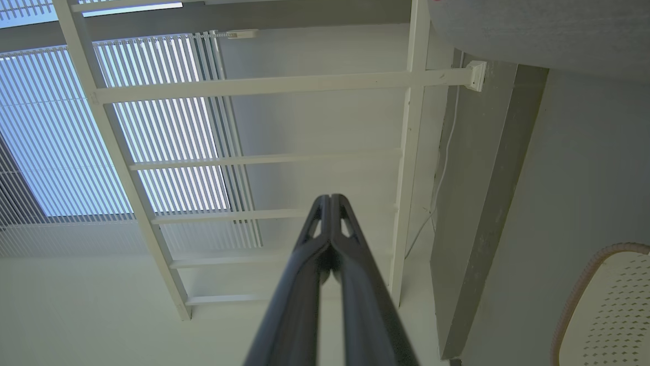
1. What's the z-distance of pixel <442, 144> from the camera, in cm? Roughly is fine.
95 centimeters
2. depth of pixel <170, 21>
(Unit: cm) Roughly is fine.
73 centimeters
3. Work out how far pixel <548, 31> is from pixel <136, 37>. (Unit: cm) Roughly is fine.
92 centimeters
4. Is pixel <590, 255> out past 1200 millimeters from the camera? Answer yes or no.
no
